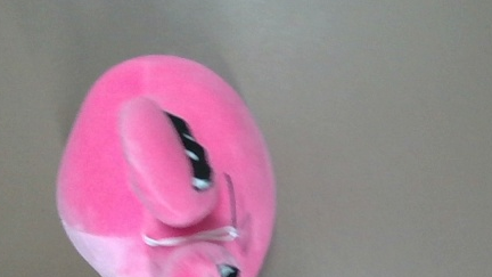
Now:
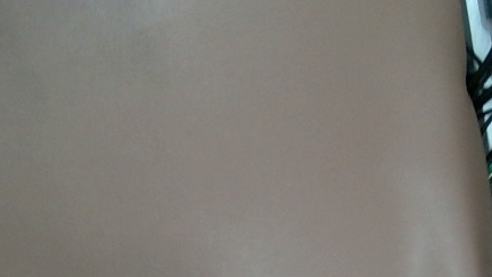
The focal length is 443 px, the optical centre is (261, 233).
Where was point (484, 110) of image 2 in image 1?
out of view
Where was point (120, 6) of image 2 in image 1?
[327, 158]
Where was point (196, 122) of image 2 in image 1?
[385, 267]
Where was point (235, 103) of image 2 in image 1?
[426, 250]
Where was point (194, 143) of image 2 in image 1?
out of view
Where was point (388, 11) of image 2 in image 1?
out of view
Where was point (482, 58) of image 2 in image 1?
out of view
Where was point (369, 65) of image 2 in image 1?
out of view
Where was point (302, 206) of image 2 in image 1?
out of view
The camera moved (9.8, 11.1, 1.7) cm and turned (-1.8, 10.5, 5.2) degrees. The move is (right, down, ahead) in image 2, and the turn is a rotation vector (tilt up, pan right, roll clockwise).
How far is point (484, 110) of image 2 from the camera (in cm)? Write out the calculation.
In image 1: out of view, so can't triangulate
Estimated depth ≈ 47.0 cm
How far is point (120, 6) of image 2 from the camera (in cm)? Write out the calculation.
In image 1: (327, 158)
Lens distortion: small
Corrected for the turn = (327, 158) rotated by (1.8, -10.5, -5.2) degrees = (238, 142)
Shift in y = 142 - 6 = 136 px
Pixels from centre = 142 - 233 = -91 px
Depth = (focal length * move down - pixels from centre * move ahead) / shift = (443 * 11.1 - (-91) * 1.7) / 136 = (4917.3 - (-154.7)) / 136 = 5072 / 136 = 37.3 cm
